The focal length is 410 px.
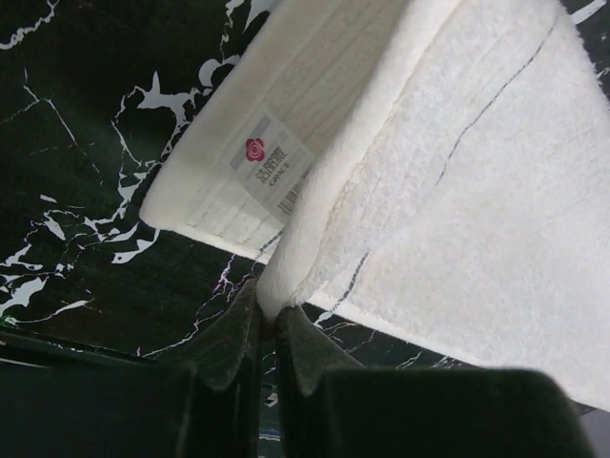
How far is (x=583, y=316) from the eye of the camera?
0.36 m

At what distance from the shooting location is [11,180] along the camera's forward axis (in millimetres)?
148

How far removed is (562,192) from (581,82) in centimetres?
7.4

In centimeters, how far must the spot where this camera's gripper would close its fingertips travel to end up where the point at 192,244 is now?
6.5

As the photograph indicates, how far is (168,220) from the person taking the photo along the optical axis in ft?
0.58

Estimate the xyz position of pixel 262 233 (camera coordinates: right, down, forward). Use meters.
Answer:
(-0.021, 0.002, 0.200)

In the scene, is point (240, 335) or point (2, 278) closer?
point (240, 335)

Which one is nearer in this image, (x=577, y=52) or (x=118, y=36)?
(x=118, y=36)

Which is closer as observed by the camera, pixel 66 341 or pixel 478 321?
pixel 66 341

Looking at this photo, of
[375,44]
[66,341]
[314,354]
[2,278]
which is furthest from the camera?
[66,341]

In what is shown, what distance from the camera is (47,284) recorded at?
0.19 meters

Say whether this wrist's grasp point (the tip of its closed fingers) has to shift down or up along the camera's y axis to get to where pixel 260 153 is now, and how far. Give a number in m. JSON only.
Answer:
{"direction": "up", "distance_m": 0.050}

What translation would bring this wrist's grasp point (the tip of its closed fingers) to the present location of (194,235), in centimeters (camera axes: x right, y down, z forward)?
(-3.8, -1.7, 3.9)

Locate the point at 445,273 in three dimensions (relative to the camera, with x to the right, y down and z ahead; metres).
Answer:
(0.087, 0.028, 0.265)

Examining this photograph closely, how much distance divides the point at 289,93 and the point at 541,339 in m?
0.32

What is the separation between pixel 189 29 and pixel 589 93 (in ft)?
0.59

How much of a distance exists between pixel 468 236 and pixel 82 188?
0.678 ft

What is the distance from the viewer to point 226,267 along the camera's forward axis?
0.21 metres

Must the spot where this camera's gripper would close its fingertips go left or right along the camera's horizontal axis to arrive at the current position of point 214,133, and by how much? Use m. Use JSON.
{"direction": "left", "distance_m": 0.021}

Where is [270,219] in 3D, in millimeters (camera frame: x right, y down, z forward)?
(-17, -4, 194)

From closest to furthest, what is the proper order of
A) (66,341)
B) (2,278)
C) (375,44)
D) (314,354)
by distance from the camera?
1. (314,354)
2. (375,44)
3. (2,278)
4. (66,341)

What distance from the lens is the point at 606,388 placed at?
18.18 inches

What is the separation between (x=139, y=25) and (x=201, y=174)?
59 mm

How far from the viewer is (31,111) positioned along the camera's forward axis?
0.13m

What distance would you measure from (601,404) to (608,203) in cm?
33.2

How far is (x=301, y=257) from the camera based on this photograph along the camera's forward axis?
5.50 inches

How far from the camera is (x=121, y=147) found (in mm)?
151
